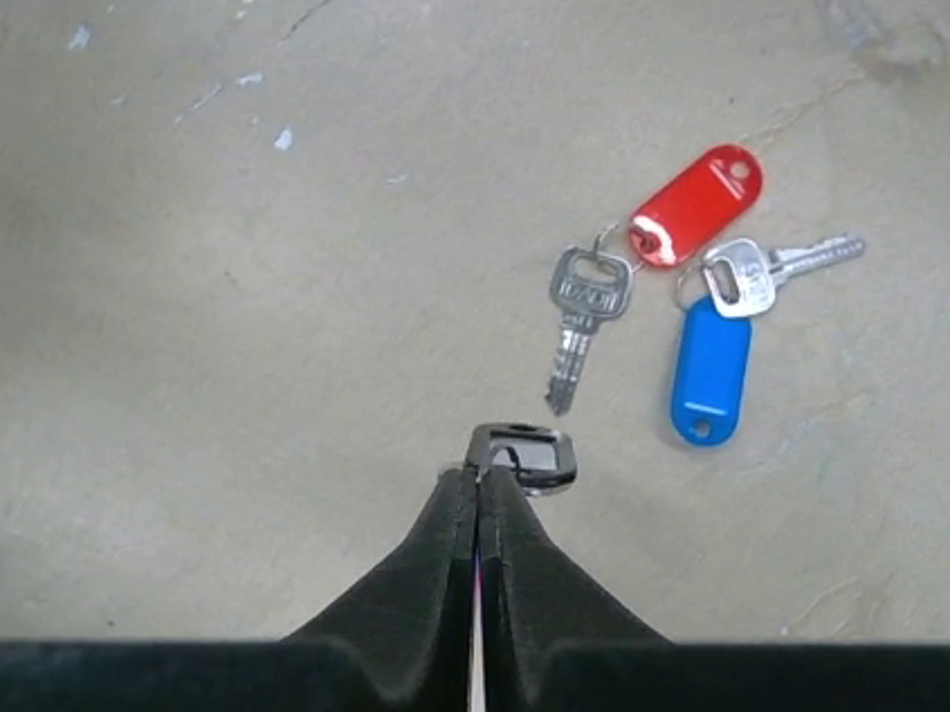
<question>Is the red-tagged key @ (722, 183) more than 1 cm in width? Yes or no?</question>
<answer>Yes.</answer>
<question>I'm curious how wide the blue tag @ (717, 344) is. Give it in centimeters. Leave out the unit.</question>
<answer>2.2</answer>
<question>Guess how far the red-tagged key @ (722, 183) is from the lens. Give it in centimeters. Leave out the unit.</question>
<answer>27.7</answer>
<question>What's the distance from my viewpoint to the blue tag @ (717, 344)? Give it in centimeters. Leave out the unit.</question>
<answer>27.6</answer>
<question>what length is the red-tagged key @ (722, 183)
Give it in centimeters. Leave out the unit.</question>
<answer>4.8</answer>
